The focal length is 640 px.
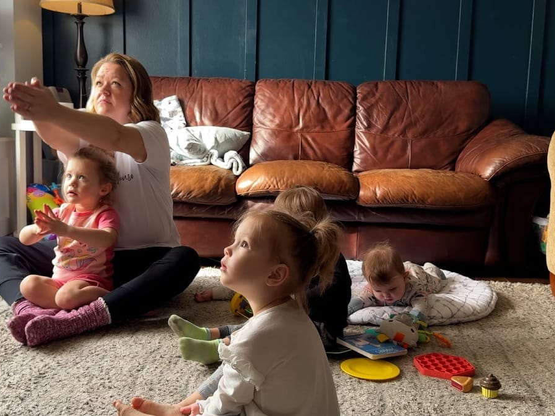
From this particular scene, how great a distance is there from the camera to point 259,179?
2921 mm

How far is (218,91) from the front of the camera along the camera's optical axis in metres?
3.70

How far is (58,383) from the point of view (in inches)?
62.7

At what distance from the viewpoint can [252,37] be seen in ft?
13.2

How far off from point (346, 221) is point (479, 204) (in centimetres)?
60

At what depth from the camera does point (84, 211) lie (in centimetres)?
208

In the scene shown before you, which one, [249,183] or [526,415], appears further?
[249,183]

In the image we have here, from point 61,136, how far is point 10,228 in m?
1.85

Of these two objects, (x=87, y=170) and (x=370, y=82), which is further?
(x=370, y=82)

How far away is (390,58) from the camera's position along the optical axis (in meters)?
3.99

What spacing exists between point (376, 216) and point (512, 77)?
166cm

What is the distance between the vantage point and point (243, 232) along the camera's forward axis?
114 centimetres

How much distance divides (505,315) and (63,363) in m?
1.55

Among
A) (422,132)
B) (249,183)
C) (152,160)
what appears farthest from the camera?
(422,132)

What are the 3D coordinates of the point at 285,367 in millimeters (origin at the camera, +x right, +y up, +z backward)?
(13, -274, -1096)

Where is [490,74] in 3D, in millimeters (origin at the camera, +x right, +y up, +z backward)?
(1318, 829, -3990)

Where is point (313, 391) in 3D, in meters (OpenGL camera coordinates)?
(0.06, -0.32, -1.12)

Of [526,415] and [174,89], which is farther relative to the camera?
[174,89]

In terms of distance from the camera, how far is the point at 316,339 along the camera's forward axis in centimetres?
116

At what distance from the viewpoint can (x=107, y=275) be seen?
2085 millimetres

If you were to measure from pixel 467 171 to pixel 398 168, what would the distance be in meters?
0.43

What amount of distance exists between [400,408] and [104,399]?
711mm

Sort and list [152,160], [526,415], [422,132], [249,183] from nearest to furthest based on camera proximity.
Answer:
[526,415] → [152,160] → [249,183] → [422,132]
